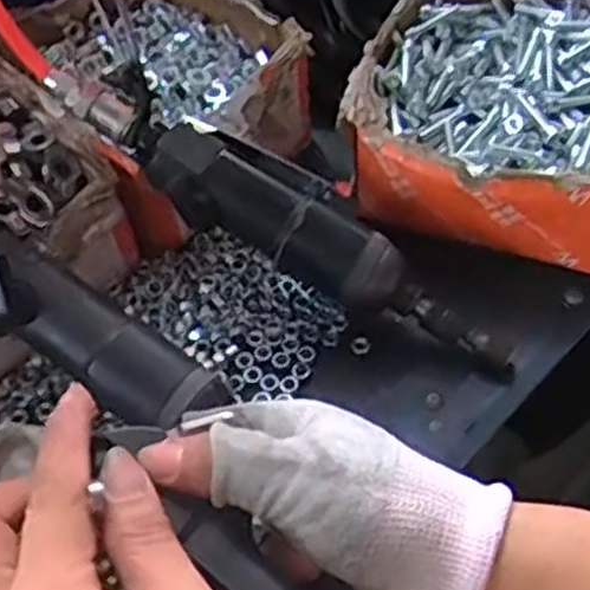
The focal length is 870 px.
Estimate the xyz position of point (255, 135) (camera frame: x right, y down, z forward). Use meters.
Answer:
(-0.022, -0.089, 0.492)

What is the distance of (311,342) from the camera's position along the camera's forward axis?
1.512 feet

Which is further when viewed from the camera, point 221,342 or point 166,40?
point 166,40

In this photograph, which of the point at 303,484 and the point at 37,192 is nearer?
the point at 303,484

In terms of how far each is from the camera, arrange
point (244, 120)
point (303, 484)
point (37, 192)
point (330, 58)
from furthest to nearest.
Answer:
point (330, 58)
point (244, 120)
point (37, 192)
point (303, 484)

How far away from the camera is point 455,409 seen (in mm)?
434

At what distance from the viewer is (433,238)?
491mm

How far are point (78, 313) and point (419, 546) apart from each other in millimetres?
193

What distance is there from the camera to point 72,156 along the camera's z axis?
0.458m

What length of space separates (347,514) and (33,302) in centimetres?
18.4

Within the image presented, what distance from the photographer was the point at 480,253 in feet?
1.588

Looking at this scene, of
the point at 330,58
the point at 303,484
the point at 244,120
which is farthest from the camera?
the point at 330,58

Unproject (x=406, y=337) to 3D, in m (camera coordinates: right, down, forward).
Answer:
(0.058, 0.022, 0.451)

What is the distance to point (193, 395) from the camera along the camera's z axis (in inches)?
15.17

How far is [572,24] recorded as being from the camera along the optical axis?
1.601 feet

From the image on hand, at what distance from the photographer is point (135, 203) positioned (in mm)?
465

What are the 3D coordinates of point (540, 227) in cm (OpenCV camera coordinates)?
(12.8, -3.5, 45.0)

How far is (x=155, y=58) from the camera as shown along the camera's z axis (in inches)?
21.75

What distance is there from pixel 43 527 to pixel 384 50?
0.331m

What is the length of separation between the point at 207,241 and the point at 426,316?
13.4 cm

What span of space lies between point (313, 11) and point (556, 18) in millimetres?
146

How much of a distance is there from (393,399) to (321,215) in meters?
0.101

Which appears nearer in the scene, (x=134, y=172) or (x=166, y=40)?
(x=134, y=172)
